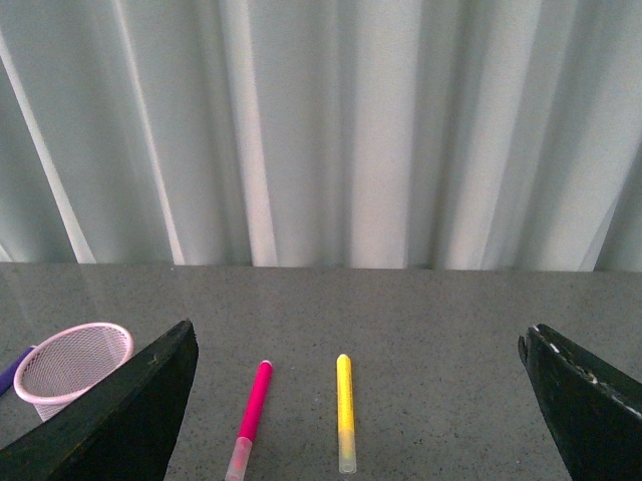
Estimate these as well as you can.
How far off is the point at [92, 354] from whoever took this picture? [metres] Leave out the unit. 0.38
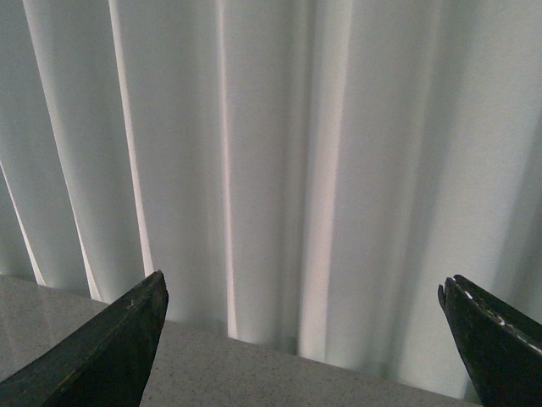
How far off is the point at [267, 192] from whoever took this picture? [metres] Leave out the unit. 0.50
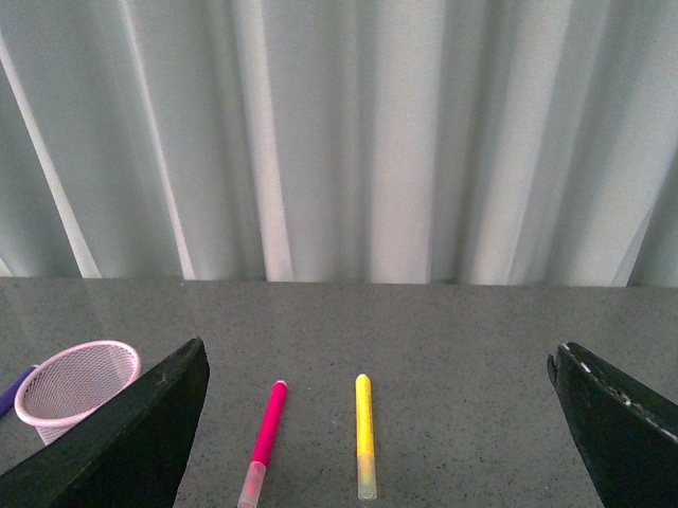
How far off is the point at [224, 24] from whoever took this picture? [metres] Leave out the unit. 0.51
